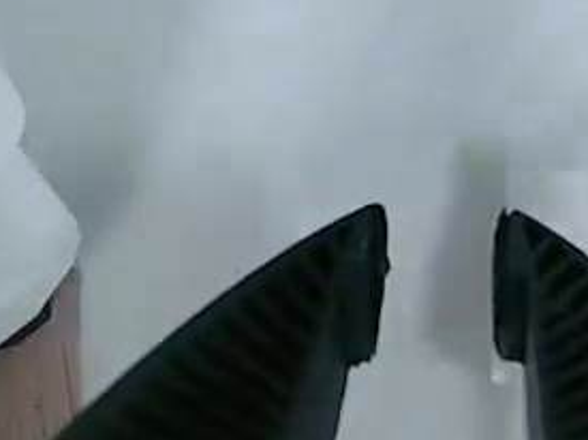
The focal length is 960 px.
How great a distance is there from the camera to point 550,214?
0.627ft

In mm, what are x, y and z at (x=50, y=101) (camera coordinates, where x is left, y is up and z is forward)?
(48, 24, 202)

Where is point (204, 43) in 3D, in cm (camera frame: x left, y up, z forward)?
(1.9, 3.7, 20.7)

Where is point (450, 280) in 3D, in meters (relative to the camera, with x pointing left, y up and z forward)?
(-0.030, -0.012, 0.188)

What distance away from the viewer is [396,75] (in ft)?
0.666

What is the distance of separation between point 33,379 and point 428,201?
7.9cm

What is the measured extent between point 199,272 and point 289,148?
0.030m

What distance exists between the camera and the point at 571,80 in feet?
0.664

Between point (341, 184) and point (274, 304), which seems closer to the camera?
point (274, 304)

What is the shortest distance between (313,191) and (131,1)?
5.8cm

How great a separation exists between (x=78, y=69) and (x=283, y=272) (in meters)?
0.097

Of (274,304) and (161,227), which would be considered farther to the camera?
(161,227)

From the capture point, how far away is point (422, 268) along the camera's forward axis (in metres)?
0.189

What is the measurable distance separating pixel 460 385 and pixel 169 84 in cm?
8.5

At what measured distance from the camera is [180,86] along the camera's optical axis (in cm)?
20.3

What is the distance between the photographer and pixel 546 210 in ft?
0.629

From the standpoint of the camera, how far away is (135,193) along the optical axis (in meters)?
0.195

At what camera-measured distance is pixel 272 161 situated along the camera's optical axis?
0.646ft

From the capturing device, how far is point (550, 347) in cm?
10.8

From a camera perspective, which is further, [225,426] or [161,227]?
[161,227]
